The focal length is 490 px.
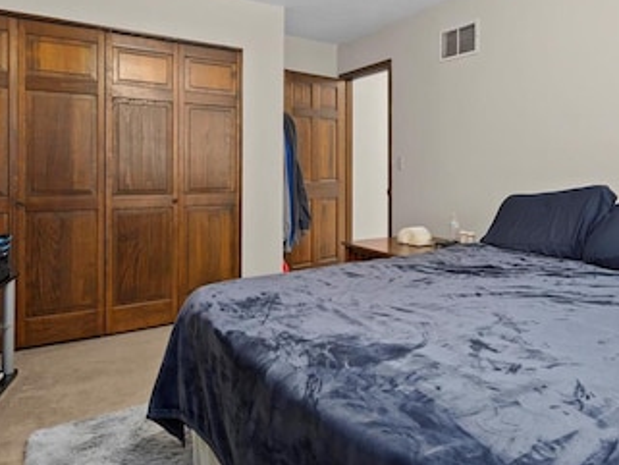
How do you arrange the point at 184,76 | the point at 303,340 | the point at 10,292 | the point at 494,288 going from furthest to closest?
the point at 184,76
the point at 10,292
the point at 494,288
the point at 303,340

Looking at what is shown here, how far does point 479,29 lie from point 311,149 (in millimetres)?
2407

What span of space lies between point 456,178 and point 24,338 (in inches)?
123

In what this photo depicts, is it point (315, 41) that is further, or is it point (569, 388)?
point (315, 41)

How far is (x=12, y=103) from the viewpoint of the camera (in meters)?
3.40

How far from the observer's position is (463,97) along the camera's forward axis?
3.54 m

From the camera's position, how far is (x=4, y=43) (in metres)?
3.34

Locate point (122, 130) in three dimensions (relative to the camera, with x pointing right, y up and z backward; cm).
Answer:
(-129, 76, -371)

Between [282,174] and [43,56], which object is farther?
[282,174]

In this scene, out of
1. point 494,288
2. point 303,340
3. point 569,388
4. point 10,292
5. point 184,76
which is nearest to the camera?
point 569,388

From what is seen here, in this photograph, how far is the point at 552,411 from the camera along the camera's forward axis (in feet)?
2.95

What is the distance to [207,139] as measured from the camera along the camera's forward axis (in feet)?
13.1

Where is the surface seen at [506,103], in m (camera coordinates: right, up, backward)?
(1.41, 0.92, -3.19)

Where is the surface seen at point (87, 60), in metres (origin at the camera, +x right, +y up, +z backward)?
(-1.48, 1.21, -3.55)

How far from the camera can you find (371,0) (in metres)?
3.72

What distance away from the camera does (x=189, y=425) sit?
1880mm

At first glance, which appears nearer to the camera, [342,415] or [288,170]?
[342,415]

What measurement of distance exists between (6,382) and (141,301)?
1016 millimetres

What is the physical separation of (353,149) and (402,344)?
193 inches

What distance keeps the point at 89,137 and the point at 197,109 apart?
0.76 meters

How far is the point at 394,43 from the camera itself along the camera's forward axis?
14.0 feet

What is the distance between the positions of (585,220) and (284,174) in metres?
2.85

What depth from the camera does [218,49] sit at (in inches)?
156
